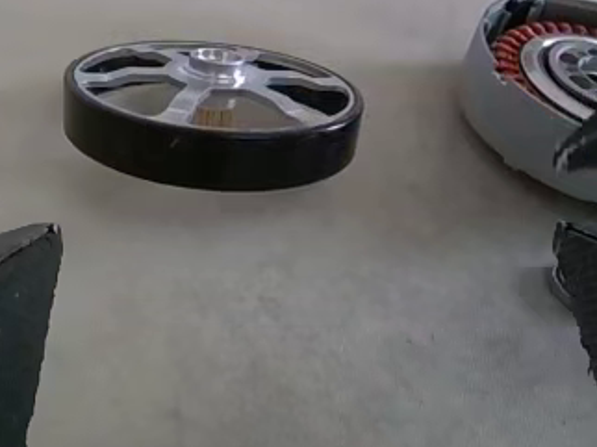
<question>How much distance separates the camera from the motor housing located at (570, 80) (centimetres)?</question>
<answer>23.6 cm.</answer>
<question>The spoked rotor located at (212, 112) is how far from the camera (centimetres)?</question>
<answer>19.1 cm.</answer>
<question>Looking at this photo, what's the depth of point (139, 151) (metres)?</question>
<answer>0.172 m.</answer>
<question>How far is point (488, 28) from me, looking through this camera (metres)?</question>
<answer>0.252 m.</answer>
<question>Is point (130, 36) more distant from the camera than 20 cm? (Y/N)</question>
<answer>Y.</answer>
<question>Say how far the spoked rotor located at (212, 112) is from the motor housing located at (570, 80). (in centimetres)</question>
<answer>11.8 cm.</answer>
